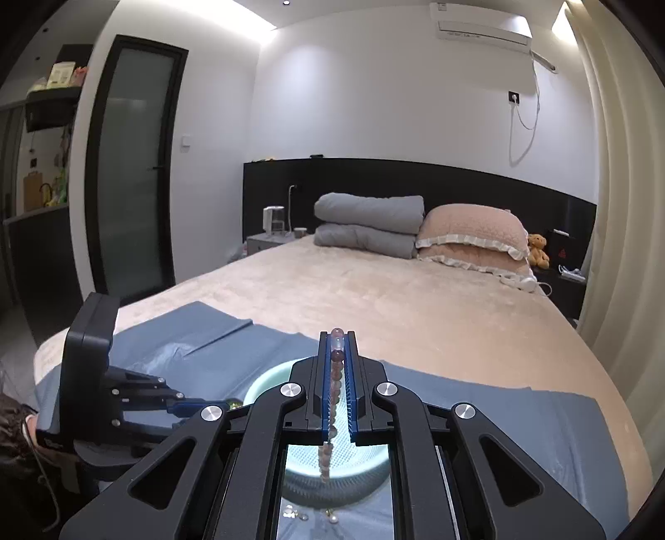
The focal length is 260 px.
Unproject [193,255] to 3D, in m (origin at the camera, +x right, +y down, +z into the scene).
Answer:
(-1.130, -0.179, 1.864)

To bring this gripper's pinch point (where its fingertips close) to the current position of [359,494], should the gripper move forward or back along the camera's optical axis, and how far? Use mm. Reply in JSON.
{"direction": "forward", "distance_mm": 103}

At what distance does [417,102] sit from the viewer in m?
1.43

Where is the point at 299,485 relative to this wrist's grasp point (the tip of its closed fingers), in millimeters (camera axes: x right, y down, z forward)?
(-42, 227, 112)

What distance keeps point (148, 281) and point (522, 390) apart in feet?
6.87

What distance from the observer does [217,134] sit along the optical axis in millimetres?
1759

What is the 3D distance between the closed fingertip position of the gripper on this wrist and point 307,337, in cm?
43.5

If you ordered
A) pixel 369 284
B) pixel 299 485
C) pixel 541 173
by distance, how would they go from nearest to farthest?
pixel 299 485 < pixel 369 284 < pixel 541 173

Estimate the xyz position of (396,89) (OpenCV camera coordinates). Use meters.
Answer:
(0.470, -1.369, 1.454)

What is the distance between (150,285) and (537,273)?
2.58 m

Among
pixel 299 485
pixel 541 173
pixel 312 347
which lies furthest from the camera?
pixel 541 173

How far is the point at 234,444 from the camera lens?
63 millimetres

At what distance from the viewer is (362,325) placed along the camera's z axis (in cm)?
63.9

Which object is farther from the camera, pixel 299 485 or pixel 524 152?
pixel 524 152

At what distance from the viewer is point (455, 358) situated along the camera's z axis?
0.51 metres

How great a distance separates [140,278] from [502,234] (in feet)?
7.58

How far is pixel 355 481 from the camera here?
252 mm

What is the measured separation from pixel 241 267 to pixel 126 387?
0.92m

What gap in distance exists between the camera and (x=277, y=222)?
1.87 metres

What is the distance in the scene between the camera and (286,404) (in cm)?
7.1

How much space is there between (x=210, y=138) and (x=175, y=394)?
2150 millimetres

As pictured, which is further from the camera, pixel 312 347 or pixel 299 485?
pixel 312 347

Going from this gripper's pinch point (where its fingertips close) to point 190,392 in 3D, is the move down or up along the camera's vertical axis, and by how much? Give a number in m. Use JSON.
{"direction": "down", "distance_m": 0.166}

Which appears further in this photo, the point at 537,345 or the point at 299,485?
the point at 537,345

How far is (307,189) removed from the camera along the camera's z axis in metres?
1.92

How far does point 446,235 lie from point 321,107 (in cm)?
140.8

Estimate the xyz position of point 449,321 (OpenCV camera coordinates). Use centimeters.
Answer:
(33.8, 12.7, 67.2)
